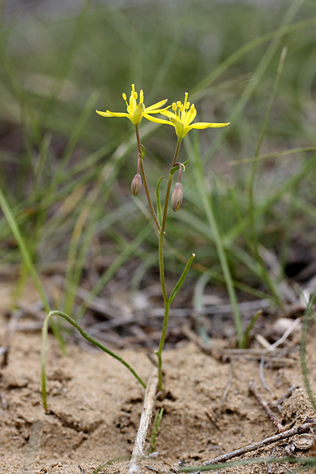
The camera's distance to the dead stick located at column 266, row 407 comes out to 8.1 inches.
The camera's distance to the main stem located at column 162, row 275 comes out to 7.7 inches.
The camera's distance to the thin green leaf located at column 181, row 279 comes out to 7.5 inches.
The camera's distance to the flower petal located at column 208, row 125 comes out to 6.9 inches.
The camera's distance to the yellow flower located at column 183, row 118 comes out to 7.2 inches.
The camera's distance to point column 258, row 342 comes out to 9.6 inches.
